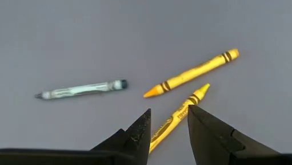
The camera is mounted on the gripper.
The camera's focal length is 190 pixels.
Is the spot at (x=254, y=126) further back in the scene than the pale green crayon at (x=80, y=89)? Nope.
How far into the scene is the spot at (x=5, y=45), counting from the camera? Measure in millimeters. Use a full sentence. The spot at (x=5, y=45) has a depth from the camera of 223 millimeters.
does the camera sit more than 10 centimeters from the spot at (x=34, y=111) Yep.
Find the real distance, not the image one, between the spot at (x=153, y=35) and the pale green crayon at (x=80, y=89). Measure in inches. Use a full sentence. The vector from the spot at (x=153, y=35) to the pale green crayon at (x=80, y=89) has a length of 4 inches.
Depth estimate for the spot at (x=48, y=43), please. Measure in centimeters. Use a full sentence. Seen from the camera, the spot at (x=48, y=43) lies at a depth of 21 centimeters.
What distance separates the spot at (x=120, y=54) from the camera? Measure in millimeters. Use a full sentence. The camera sees the spot at (x=120, y=54) at a depth of 190 millimeters.
